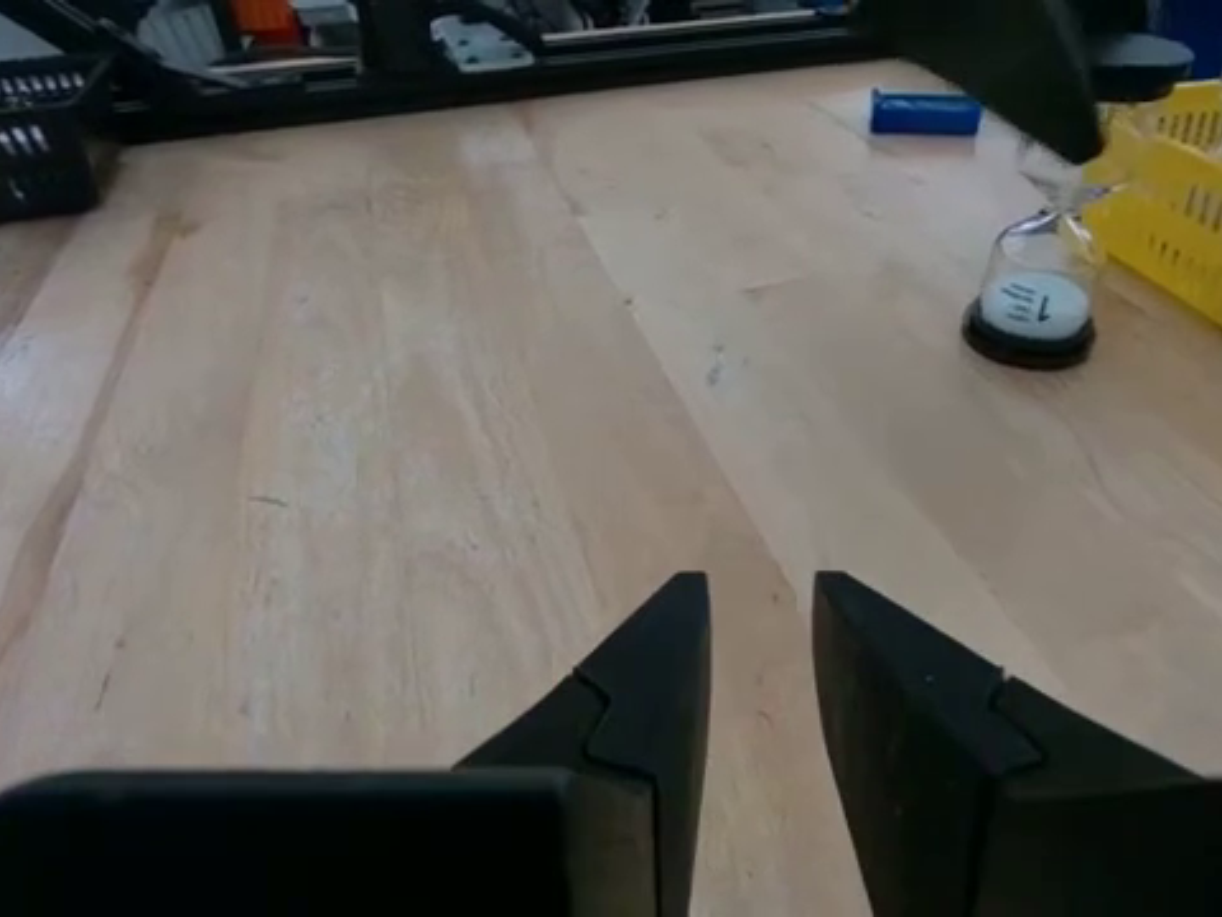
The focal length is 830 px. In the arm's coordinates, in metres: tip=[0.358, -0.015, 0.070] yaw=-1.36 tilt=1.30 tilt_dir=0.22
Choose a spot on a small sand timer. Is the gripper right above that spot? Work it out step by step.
Small sand timer: at (1032, 281)
Going straight down, the gripper lands at: (763, 888)
Gap right in the image ≈ 0.107 m
Gap up in the image ≈ 0.186 m
Image right, in the arm's axes = (cos(yaw), sin(yaw)) = (cos(-1.36), sin(-1.36)) = (0.209, -0.978)
Image up, in the arm's axes = (-sin(yaw), cos(yaw)) = (0.978, 0.209)
Move = gap right × image right + gap up × image up = 0.107 × (0.209, -0.978) + 0.186 × (0.978, 0.209) = (0.204, -0.066) m
Goal = tip + move = (0.358, -0.015) + (0.204, -0.066) = (0.562, -0.081) m
Distance to move = √(0.204² + (-0.066)²) = 0.214 m
Lined up (within 0.02 m)? 0.214 ≥ 0.02, so no
